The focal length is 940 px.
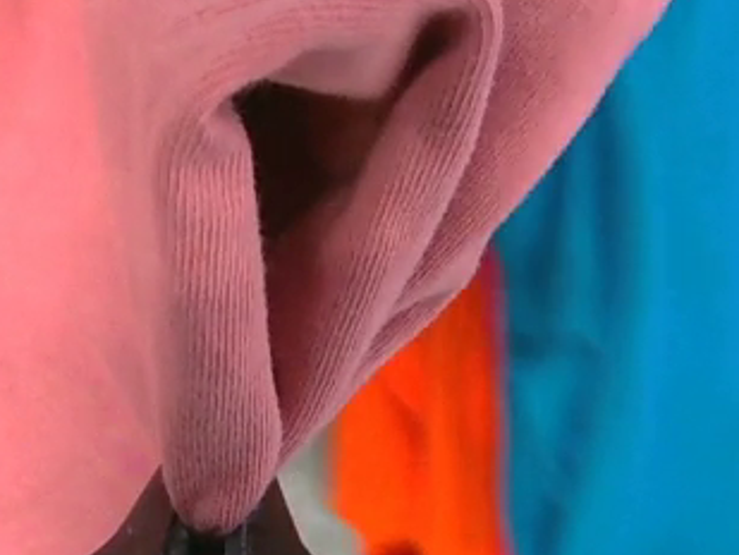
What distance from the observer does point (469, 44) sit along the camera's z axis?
112 mm

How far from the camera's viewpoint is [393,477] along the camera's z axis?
0.298m

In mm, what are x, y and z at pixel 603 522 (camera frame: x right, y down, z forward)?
(66, 70, 271)

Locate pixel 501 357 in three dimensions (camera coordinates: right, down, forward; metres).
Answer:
(0.035, 0.022, 0.262)

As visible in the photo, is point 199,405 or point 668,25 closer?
point 199,405

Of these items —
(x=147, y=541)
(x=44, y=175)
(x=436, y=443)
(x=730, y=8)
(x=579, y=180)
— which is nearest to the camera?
(x=147, y=541)

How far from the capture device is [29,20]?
0.204 metres

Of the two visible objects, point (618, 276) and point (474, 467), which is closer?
point (618, 276)

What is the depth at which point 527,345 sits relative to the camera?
250 mm

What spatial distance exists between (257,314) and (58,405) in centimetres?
11.4

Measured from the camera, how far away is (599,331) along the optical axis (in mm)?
245

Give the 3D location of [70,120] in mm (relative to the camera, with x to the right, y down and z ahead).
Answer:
(-66, -35, 205)

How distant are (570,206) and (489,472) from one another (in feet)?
0.312

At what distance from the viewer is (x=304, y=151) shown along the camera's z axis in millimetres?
130

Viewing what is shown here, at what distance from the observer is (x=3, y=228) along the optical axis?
0.673 ft

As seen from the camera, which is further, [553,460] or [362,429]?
[362,429]

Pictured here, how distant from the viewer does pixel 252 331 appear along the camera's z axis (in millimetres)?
106

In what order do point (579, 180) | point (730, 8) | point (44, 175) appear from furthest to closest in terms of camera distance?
point (730, 8) > point (579, 180) > point (44, 175)

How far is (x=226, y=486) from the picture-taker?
10.8 centimetres

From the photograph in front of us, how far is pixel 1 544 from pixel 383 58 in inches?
5.93

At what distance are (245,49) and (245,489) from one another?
5.0 cm

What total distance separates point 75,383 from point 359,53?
12.2cm

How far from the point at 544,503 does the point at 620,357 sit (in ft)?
0.174
